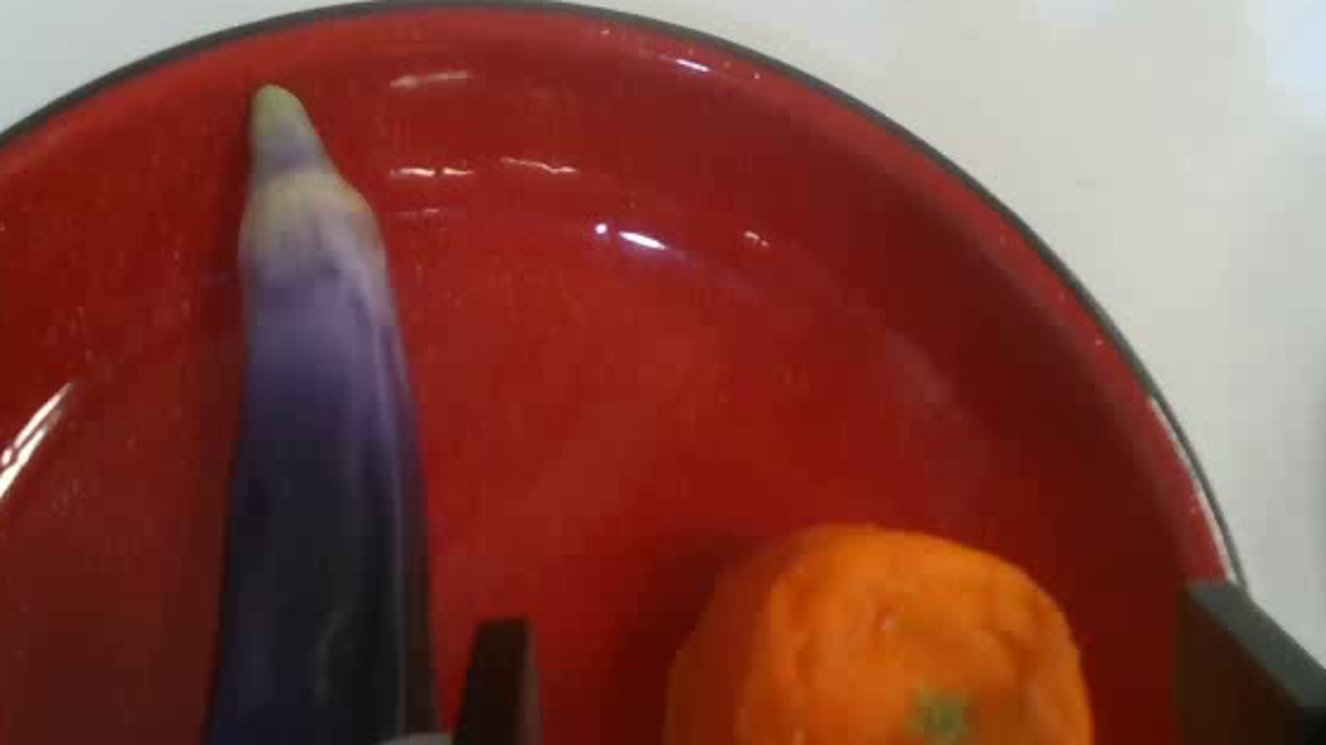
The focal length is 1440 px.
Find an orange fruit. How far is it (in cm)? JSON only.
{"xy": [879, 698], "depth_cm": 20.4}
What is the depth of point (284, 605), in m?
0.22
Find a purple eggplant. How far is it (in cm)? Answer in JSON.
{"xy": [324, 670], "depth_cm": 21.8}
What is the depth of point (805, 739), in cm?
20.2
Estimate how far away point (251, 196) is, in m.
0.24
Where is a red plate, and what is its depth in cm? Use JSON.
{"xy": [715, 317], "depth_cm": 26.4}
